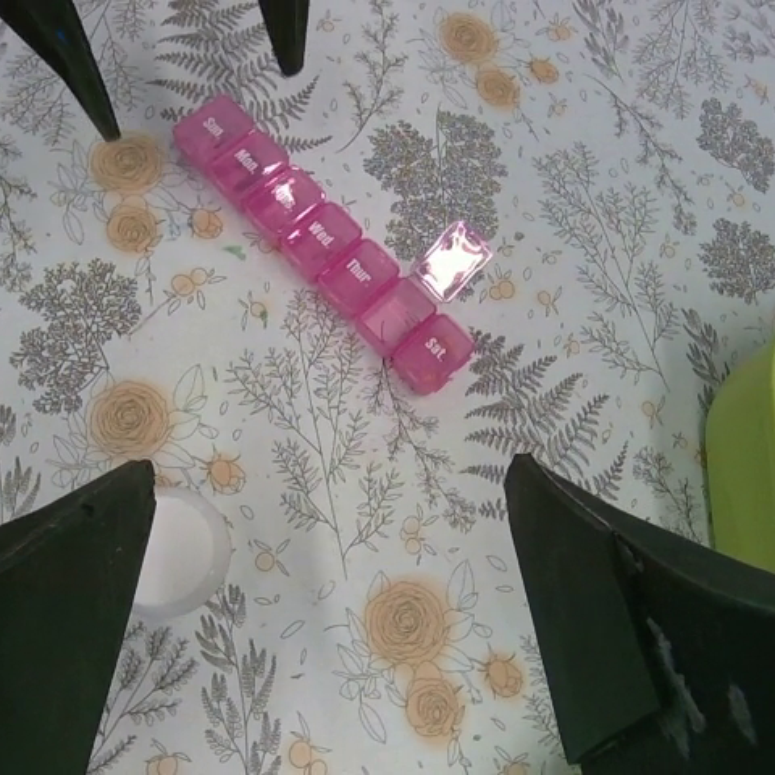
- the green tray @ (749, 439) distance (gripper tips): 10 inches.
- TCP lateral offset to the white cap: Left: 2 inches.
- side shift to align with the lid @ (459, 254): Right: 3 inches.
